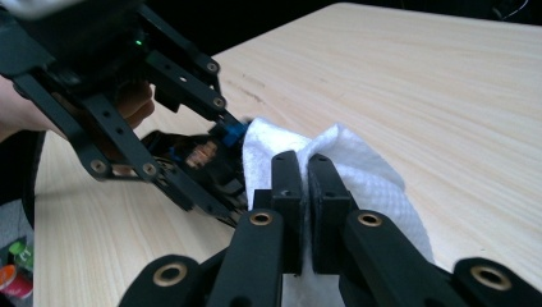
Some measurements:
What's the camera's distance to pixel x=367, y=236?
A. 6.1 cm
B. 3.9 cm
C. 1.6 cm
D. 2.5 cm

A

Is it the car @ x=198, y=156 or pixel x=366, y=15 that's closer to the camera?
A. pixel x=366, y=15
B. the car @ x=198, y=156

B

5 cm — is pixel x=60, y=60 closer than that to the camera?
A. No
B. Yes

A

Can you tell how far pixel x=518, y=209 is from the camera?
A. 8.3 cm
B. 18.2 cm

B

